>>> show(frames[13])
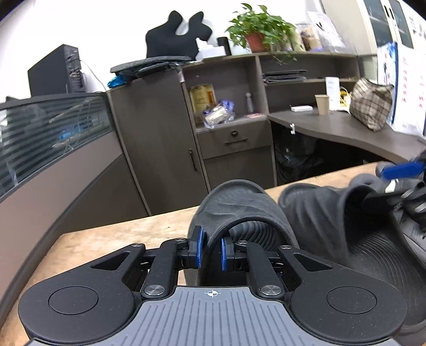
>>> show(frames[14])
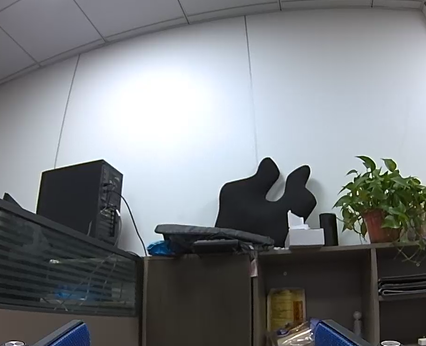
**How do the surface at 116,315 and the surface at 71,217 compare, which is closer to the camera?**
Of the surface at 116,315 and the surface at 71,217, the one in front from the camera's view is the surface at 116,315.

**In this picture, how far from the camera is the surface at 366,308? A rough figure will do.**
From the viewpoint of this photo, the surface at 366,308 is 113 centimetres away.

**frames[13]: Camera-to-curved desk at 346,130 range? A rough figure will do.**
The z-distance from the camera to the curved desk at 346,130 is 54 centimetres.

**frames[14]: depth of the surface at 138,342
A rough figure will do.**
The surface at 138,342 sits 112 centimetres from the camera.

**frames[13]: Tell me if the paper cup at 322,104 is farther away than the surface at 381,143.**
Yes.

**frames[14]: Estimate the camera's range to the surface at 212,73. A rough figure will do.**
From the lens, the surface at 212,73 is about 194 centimetres away.

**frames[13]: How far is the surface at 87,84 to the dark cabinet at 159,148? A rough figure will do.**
The 3D distance between the surface at 87,84 and the dark cabinet at 159,148 comes to 82 centimetres.

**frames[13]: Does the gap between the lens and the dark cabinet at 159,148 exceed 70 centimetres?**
Yes.

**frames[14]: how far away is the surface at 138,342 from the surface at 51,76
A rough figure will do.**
In the real scene, the surface at 51,76 and the surface at 138,342 are separated by 205 centimetres, point to point.

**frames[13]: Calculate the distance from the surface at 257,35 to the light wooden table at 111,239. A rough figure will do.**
The straight-line distance between the surface at 257,35 and the light wooden table at 111,239 is 114 centimetres.

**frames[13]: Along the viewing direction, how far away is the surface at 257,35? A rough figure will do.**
The surface at 257,35 has a depth from the camera of 85 centimetres.

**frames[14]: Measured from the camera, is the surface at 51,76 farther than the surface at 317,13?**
Yes.

